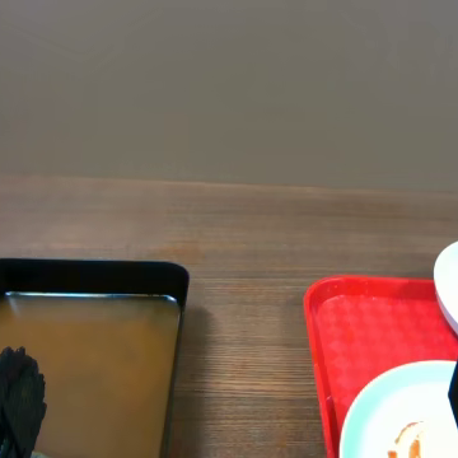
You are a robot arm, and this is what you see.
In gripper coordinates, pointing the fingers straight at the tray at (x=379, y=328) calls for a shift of 11.6 cm to the right and 16.1 cm down.
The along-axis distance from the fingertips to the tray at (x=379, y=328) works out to 21.2 cm.
